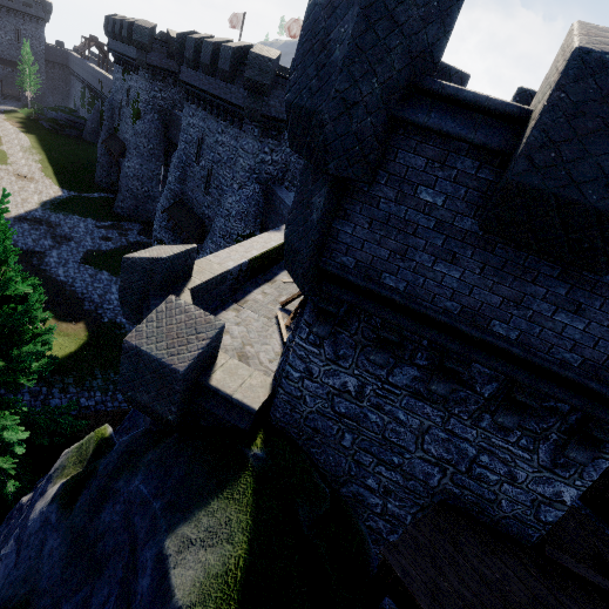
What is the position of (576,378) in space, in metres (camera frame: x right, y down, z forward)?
(3.29, 0.88, 4.50)

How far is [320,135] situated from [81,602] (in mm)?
8862

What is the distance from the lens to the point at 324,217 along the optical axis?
491 centimetres

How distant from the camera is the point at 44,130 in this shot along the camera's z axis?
5526cm

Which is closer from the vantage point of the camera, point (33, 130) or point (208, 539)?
point (208, 539)

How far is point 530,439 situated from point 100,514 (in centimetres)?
799

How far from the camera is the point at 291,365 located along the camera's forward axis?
680 cm

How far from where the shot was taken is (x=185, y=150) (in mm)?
27250

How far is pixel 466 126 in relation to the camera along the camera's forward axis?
3.99 m

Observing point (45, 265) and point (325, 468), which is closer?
point (325, 468)

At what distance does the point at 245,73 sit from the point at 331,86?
1798cm

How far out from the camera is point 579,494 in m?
5.66

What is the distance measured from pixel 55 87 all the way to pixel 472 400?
93.1 meters

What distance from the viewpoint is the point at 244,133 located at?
2109 centimetres

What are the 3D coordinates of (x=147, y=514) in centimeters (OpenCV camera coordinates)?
(-280, 373, 705)

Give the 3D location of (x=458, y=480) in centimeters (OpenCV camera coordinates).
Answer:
(254, 288, 632)

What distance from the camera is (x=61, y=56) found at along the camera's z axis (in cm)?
6852

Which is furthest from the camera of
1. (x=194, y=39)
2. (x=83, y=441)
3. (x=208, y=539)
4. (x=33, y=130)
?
(x=33, y=130)

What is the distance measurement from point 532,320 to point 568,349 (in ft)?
1.74

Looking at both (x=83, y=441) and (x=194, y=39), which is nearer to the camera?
(x=83, y=441)

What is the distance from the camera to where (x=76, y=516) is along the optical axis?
8.07 metres

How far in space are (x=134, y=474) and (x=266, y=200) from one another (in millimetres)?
18823

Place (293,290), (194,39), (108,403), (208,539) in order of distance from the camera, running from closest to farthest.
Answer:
(208,539) → (293,290) → (108,403) → (194,39)
